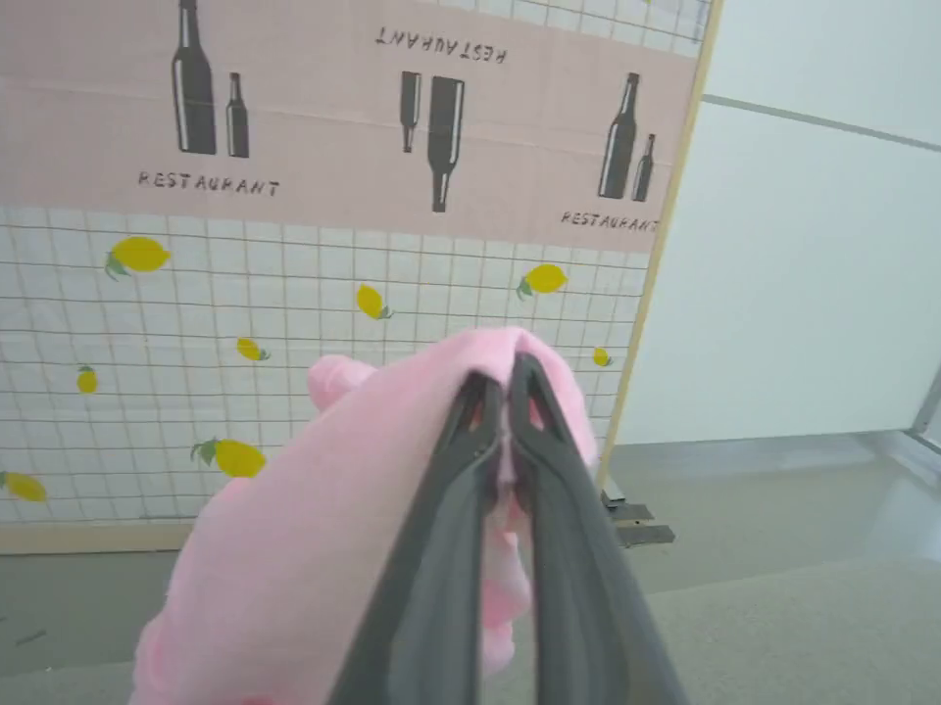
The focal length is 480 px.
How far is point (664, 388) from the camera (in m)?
1.164
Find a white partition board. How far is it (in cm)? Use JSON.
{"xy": [838, 226], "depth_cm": 108.7}
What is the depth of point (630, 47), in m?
0.688
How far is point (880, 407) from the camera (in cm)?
137.2
